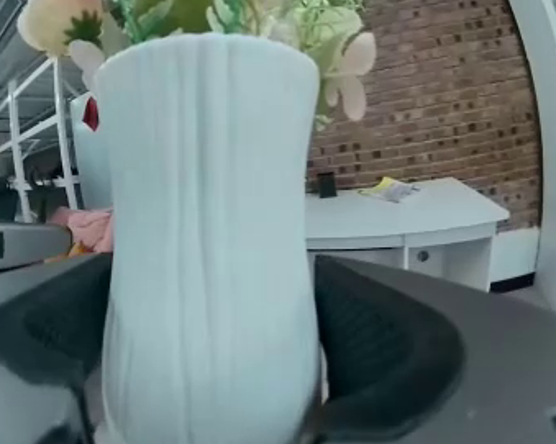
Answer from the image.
Q: How far from the spot at 109,338 is the white vase at 207,217?
A: 56 mm
Q: Looking at this photo, would you say the white vase at 207,217 is nearer to the camera than the spot at 5,58? Yes or no?
A: Yes
Q: Depth estimate for the spot at 45,81, please.
A: 1192 mm
Q: I need to know which of the spot at 386,31 and the spot at 156,13 is farther from the camera.
A: The spot at 386,31
Q: distance camera the spot at 4,179
A: 1402 mm
Q: How far does the camera sit from the spot at 109,338?
A: 69 mm
